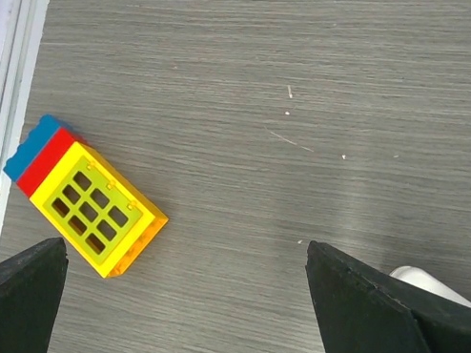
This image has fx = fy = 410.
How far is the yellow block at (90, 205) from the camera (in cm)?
33.8
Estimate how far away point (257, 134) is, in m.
0.333
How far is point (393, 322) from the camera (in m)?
0.086
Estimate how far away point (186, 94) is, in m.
0.352
